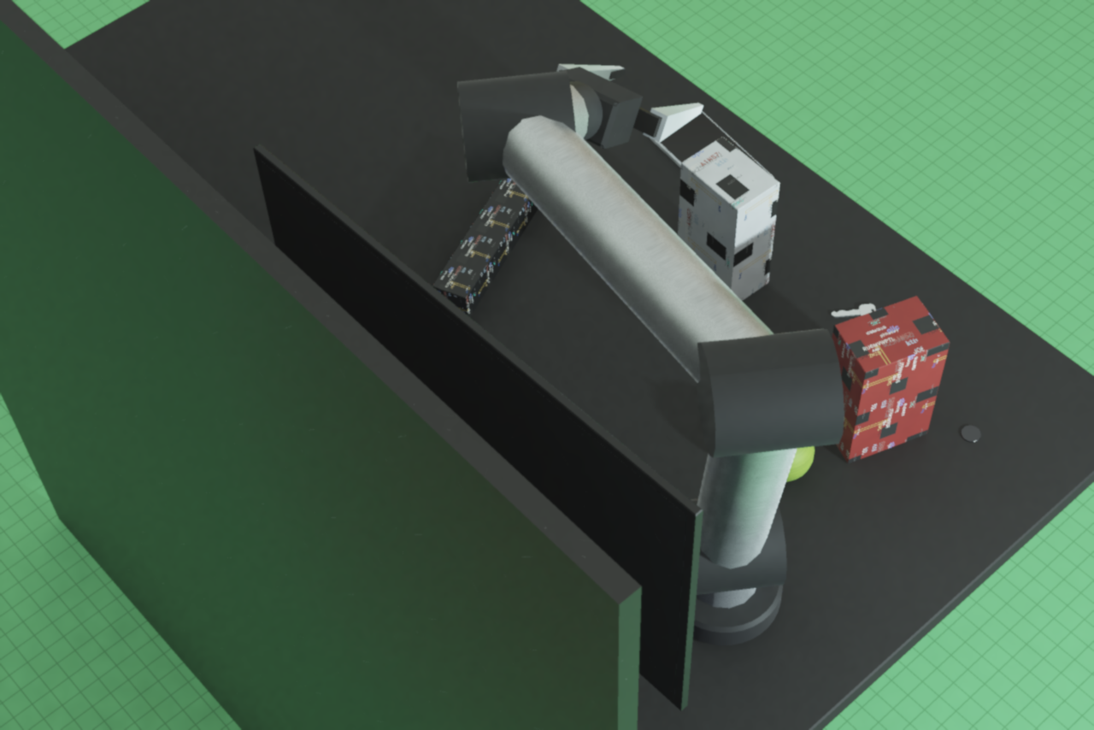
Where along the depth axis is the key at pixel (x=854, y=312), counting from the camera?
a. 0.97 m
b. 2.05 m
b. 2.05 m

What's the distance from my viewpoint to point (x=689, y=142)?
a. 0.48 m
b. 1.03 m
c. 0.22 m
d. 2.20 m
d. 2.20 m

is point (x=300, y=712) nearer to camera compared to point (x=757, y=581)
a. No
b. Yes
a. No

